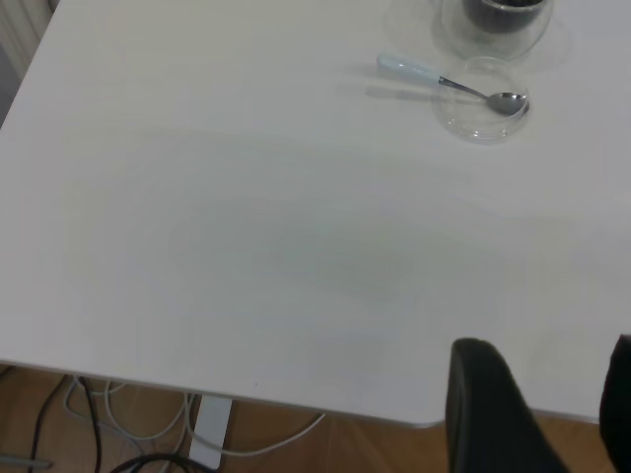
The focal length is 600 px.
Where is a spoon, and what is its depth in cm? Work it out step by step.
Pixel: (507, 103)
Edges: (378, 64), (522, 107)
Size in pixels = sqrt((522 - 378)^2 + (107 - 64)^2) = 150 px
True size: about 14.2 cm
Distance from the camera = focal length * true size / size in pixels = 600 * 14.2 / 150 = 56.8 cm
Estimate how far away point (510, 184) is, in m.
0.538
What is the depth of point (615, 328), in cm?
48.6
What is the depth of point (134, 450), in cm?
133.1
